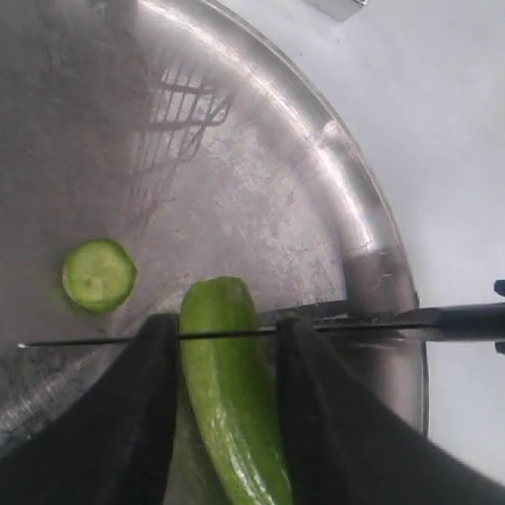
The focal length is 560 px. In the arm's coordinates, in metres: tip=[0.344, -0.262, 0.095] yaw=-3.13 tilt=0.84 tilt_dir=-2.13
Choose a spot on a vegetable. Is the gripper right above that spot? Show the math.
Vegetable: pixel (239, 425)
Going straight down, the gripper lands at: (114, 368)
Error right in the picture ≈ 0.015 m
Error up in the picture ≈ -0.015 m
Picture right, in the arm's axes = (cos(yaw), sin(yaw)) = (cos(-3.13), sin(-3.13)) = (-1.000, -0.012)
Picture up, in the arm's axes = (-sin(yaw), cos(yaw)) = (0.012, -1.000)
Move = error right · picture right + error up · picture up = 0.015 · (-1.000, -0.012) + (-0.015) · (0.012, -1.000) = (-0.015, 0.015) m
Target = tip + move = (0.344, -0.262) + (-0.015, 0.015) = (0.329, -0.247) m
Length of the move = √((-0.015)² + 0.015²) = 0.021 m
Lined up (within 0.02 m)? 0.021 ≥ 0.02, so no
